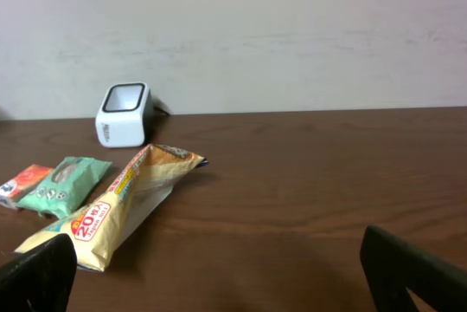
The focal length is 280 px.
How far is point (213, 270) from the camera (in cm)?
28.1
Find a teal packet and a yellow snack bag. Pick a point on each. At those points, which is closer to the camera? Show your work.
Teal packet: at (56, 198), depth ≈ 35.6 cm
Yellow snack bag: at (103, 224), depth ≈ 24.8 cm
Depths: 24.8 < 35.6
Answer: yellow snack bag
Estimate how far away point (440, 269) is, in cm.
6.5
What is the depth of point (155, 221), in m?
0.348
